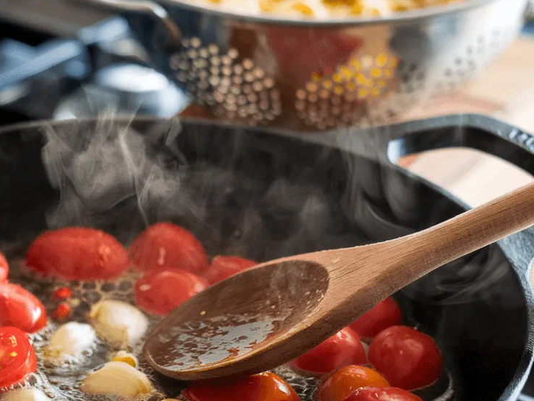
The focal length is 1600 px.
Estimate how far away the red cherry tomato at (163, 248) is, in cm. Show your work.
Opposite edges: (128, 253), (208, 257)
Actual span ≈ 3.0 cm
Span in the image = √((208 − 128)² + (257 − 253)²) = 80 px
Distance from the camera = focal length × actual span / span in the image = 1600 × 3.0 / 80 = 60.0 cm
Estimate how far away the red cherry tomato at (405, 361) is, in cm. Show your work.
Opposite edges: (367, 358), (442, 358)
Actual span ≈ 2.5 cm
Span in the image = 442 − 367 = 75 px
Distance from the camera = focal length × actual span / span in the image = 1600 × 2.5 / 75 = 53.3 cm
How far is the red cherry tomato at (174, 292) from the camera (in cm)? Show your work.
Opposite edges: (139, 307), (191, 272)
Actual span ≈ 2.3 cm
Span in the image = √((191 − 139)² + (307 − 272)²) = 63 px
Distance from the camera = focal length × actual span / span in the image = 1600 × 2.3 / 63 = 58.4 cm
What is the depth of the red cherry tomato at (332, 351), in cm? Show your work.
Opposite edges: (293, 368), (354, 330)
Actual span ≈ 2.4 cm
Span in the image = √((354 − 293)² + (368 − 330)²) = 72 px
Distance from the camera = focal length × actual span / span in the image = 1600 × 2.4 / 72 = 53.3 cm
